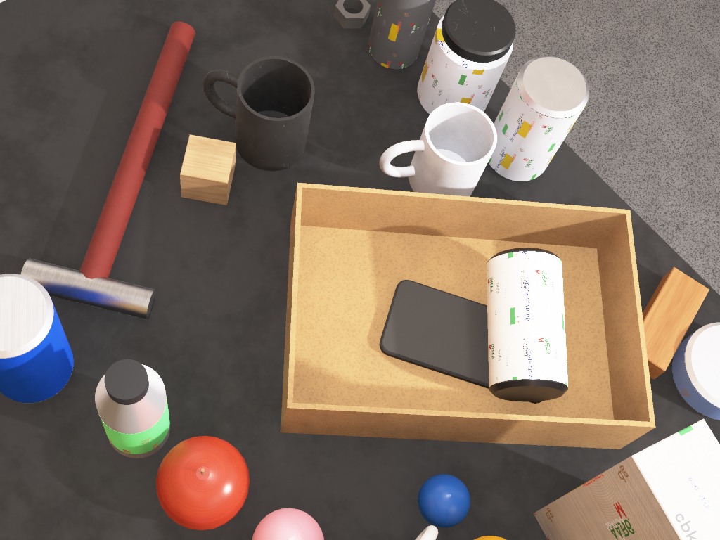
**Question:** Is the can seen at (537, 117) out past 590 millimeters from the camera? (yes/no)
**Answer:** yes

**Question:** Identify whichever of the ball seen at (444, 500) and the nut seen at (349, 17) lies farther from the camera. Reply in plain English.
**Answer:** I think the nut.

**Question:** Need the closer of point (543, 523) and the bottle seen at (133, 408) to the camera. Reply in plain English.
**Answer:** The bottle seen at (133, 408), it seems.

